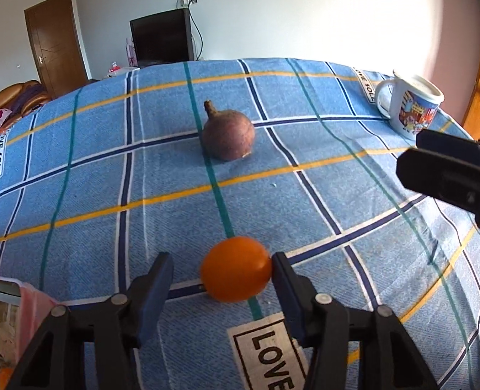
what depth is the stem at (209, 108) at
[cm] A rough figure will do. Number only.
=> 17
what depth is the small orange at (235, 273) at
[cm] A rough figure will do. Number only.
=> 10
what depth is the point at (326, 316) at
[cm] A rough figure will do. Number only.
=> 7
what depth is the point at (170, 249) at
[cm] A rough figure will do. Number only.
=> 14
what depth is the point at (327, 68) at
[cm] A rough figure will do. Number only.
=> 29
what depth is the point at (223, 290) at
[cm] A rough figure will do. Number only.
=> 10
